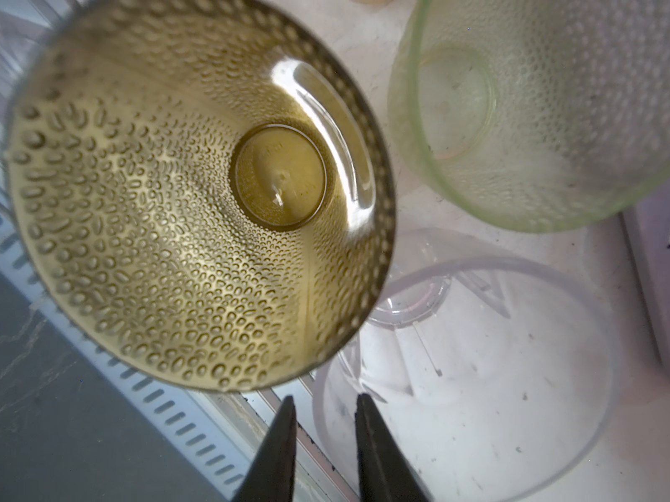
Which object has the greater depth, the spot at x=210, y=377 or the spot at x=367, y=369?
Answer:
The spot at x=367, y=369 is more distant.
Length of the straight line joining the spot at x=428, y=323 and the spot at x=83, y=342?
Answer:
Roughly 217 millimeters.
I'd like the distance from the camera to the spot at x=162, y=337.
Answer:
It's roughly 74 millimeters from the lens.
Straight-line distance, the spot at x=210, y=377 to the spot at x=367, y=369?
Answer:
135 millimeters or so.
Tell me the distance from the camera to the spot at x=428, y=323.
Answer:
Its depth is about 175 millimeters.
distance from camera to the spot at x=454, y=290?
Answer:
About 169 millimeters.
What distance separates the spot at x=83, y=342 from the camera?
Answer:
The spot at x=83, y=342 sits about 173 millimeters away.
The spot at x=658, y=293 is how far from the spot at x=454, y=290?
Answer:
Roughly 114 millimeters in a straight line.
